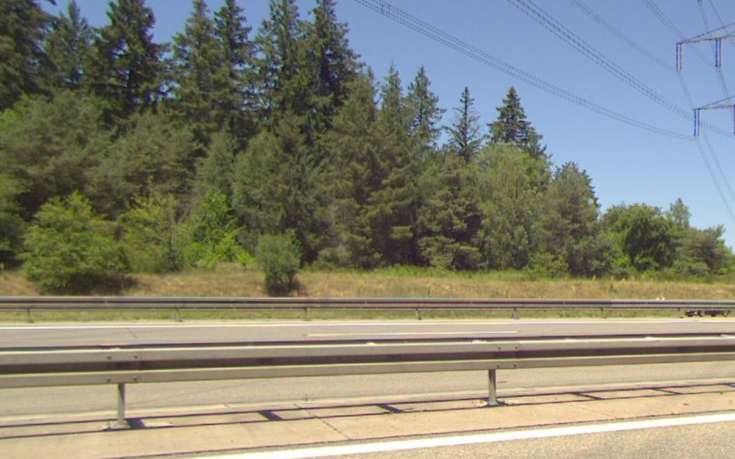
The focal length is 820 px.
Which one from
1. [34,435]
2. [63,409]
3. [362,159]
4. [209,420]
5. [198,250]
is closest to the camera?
[34,435]

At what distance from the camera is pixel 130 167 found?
263ft

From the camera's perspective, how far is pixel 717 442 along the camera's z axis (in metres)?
7.09

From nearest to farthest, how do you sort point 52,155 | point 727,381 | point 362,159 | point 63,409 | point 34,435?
point 34,435 → point 63,409 → point 727,381 → point 52,155 → point 362,159

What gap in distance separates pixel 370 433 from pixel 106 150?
3106 inches

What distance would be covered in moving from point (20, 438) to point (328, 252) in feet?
239

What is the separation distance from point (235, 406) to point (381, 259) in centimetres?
7102

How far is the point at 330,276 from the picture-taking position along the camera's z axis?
6748 centimetres

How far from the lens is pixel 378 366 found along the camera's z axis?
8.77 m

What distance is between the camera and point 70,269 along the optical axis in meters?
58.3

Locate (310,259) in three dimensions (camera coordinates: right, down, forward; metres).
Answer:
(-5.07, 2.86, 80.75)

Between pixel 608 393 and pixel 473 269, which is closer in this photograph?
pixel 608 393

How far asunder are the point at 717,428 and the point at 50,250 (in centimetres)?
5567

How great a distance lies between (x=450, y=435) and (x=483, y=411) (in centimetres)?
144

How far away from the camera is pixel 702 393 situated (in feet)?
32.8

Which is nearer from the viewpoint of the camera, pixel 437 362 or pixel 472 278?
pixel 437 362

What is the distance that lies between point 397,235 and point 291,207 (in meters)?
10.4

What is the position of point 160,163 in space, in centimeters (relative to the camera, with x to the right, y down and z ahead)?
(-1860, -572, 8116)

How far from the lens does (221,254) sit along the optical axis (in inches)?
2752

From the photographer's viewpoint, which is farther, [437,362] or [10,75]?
[10,75]

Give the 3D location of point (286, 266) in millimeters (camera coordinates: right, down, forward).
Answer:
(-5646, 2665, 61816)

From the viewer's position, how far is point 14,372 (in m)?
7.73

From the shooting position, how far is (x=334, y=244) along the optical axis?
266 ft
